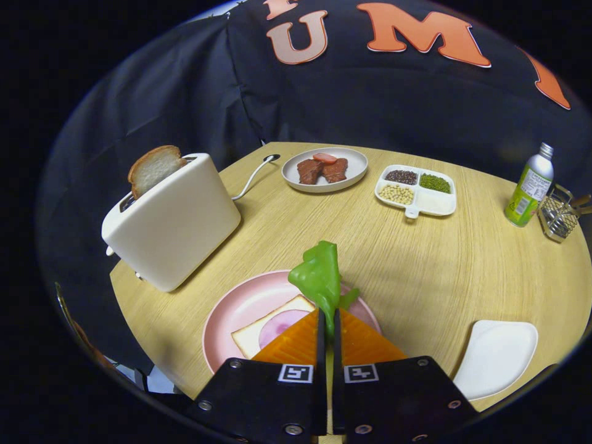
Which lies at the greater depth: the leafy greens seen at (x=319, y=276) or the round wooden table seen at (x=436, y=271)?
round wooden table
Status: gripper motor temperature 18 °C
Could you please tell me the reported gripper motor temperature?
It is 18 °C.
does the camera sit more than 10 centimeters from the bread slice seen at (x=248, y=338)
yes
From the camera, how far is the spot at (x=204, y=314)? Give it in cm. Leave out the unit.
24.9
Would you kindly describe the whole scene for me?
A light wooden table stands in front of dark fabric with large orange letters on it. Various food items and kitchen things are spread across the tabletop. A gripper with orange fingers reaches in from the bottom of the view.
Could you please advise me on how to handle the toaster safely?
Hold it by its outer sides only once it is cool and unplugged, and keep clear of the slots.
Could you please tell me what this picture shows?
It shows a gripper working at a wooden table set with food, dishes and a toaster.
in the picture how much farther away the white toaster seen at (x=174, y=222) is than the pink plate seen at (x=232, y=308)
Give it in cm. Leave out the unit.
3.6
